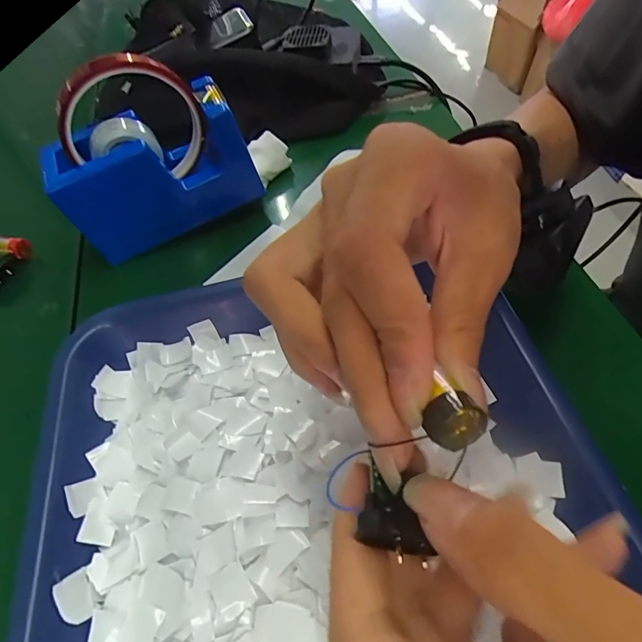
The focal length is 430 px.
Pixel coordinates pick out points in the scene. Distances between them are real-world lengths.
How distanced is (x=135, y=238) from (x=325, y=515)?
0.234m

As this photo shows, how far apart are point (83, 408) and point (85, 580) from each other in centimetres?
8.4

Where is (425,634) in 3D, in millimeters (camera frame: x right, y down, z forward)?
(27, 82, 112)

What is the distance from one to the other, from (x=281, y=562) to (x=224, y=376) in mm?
106

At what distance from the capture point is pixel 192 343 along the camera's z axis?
10.42 inches

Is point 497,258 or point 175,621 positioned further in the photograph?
point 175,621

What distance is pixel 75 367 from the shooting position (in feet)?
0.782

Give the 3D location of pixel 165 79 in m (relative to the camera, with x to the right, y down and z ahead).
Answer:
(-0.093, -0.145, 0.257)

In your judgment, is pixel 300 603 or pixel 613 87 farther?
pixel 613 87

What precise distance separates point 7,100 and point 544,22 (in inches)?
70.95

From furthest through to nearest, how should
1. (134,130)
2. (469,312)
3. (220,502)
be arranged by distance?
(134,130), (220,502), (469,312)

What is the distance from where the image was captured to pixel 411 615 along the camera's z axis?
0.377 ft

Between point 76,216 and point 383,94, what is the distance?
31.1 centimetres

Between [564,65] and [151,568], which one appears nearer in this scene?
[151,568]

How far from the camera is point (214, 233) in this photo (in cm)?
34.2

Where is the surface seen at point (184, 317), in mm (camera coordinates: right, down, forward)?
(-82, -2, 259)

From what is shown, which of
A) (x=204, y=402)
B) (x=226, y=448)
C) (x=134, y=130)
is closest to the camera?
(x=226, y=448)

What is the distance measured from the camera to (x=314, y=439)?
21.7 centimetres

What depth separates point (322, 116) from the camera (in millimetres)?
403

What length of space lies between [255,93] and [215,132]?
112 mm

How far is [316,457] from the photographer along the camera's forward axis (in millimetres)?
212

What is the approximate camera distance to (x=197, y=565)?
188mm

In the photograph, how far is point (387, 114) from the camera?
1.418 ft
